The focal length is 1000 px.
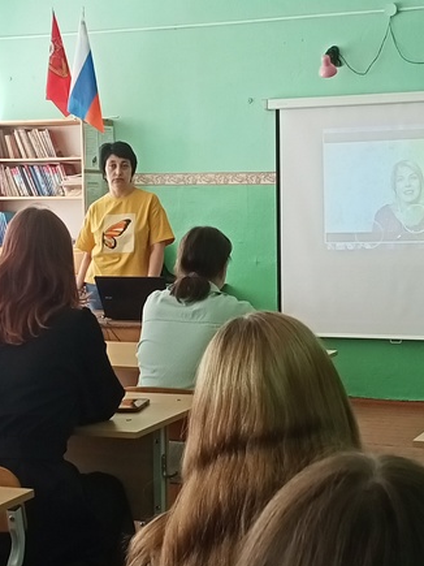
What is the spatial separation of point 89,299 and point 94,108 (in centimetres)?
149

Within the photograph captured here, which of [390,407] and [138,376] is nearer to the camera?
[138,376]

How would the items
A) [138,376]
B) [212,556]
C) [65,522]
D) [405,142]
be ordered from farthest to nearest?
[405,142] > [138,376] > [65,522] > [212,556]

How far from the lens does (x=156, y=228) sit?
18.6 feet

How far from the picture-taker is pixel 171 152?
693cm

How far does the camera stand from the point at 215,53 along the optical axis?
22.2ft

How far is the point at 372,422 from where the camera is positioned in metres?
6.11

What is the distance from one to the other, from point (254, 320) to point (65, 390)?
1.23 m

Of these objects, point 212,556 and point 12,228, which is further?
point 12,228

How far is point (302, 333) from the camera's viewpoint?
1.53m

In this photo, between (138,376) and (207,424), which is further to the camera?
(138,376)

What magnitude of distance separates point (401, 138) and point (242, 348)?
5045 mm

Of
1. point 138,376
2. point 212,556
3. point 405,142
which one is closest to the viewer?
point 212,556

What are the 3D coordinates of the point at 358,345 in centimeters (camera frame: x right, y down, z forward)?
(97, 41, 657)

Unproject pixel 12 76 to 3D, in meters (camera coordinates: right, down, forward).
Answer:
(-1.47, -1.53, 7.39)

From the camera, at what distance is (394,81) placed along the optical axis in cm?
629

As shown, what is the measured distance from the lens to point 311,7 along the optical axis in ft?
21.2

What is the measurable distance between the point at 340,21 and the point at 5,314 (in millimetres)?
4348

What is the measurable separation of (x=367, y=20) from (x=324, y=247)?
4.89 ft

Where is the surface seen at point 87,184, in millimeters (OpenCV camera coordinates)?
(-856, -682, 6892)

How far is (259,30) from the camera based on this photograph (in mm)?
6622

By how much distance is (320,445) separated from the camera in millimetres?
1458

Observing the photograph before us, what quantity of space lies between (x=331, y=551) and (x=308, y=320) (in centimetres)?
601
